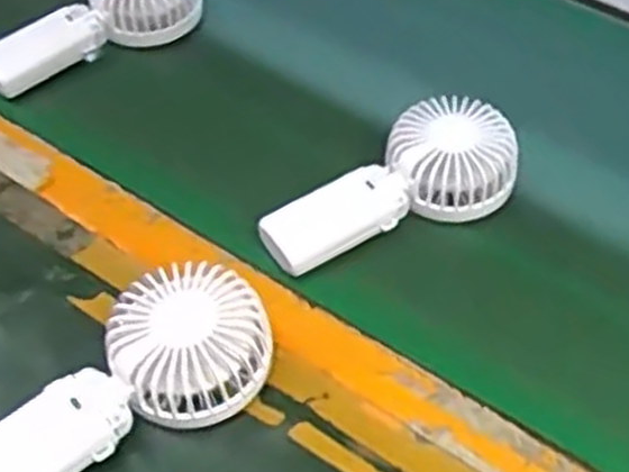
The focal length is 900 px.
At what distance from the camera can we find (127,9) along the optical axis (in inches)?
27.26

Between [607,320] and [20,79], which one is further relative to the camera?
[20,79]

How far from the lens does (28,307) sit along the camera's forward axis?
52.8cm

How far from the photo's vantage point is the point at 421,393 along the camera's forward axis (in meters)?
0.51

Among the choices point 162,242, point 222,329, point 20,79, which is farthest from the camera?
point 20,79

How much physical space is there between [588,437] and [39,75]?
18.25 inches

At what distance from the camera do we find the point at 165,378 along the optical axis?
1.552 ft

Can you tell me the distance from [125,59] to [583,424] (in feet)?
1.43

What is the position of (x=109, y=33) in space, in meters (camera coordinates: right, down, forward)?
(-0.158, -0.157, 0.697)

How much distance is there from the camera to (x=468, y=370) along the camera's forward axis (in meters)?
0.57

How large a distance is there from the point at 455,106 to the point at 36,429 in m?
0.34

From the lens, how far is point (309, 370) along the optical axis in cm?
51.1

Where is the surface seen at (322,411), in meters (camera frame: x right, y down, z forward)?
(0.005, 0.096, 0.495)

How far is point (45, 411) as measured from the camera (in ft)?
1.51

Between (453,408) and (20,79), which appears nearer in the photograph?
(453,408)

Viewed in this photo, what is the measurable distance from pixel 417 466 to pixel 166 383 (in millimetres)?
139

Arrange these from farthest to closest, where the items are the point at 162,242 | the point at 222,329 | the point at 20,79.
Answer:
the point at 20,79, the point at 162,242, the point at 222,329

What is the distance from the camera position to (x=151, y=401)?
473mm

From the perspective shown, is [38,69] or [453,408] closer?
[453,408]

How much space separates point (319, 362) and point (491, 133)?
0.20 m

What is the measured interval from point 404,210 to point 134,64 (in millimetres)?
263

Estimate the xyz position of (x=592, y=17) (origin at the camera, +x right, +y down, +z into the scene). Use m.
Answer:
(0.235, -0.185, 0.751)

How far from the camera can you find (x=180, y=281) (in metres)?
0.50
